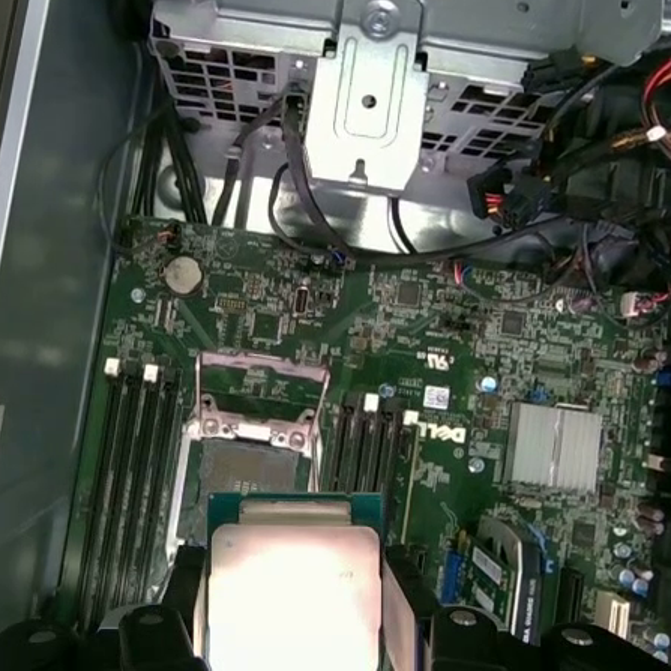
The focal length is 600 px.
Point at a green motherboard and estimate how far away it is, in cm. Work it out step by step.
Pixel: (475, 407)
Opposite edges: (89, 421), (647, 440)
Apparent span = √((647 - 89)² + (440 - 421)²) = 558 px
True span ≈ 30.1 cm
Distance from the camera = focal length · true span / apparent span = 600 · 30.1 / 558 = 32.4 cm
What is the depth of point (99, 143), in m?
0.278
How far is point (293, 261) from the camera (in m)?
0.327
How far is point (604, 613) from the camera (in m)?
0.304
